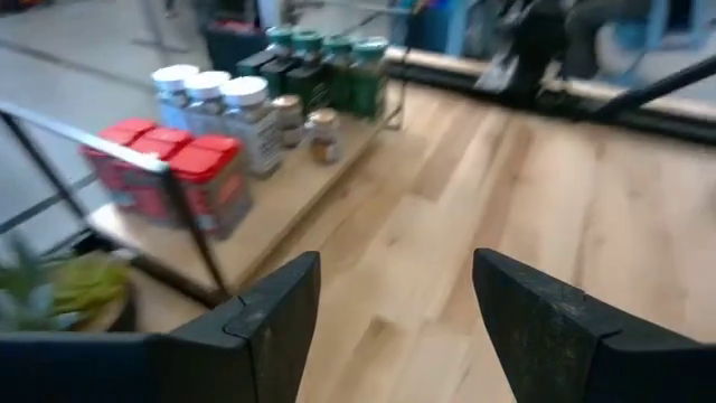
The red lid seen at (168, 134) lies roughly 32 centimeters from the fingertips.
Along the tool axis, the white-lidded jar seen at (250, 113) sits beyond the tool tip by 30 centimeters.
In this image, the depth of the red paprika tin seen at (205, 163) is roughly 32 centimeters.
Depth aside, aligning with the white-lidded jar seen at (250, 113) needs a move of 13 centimeters left and 2 centimeters up.
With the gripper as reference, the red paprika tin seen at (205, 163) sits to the left.
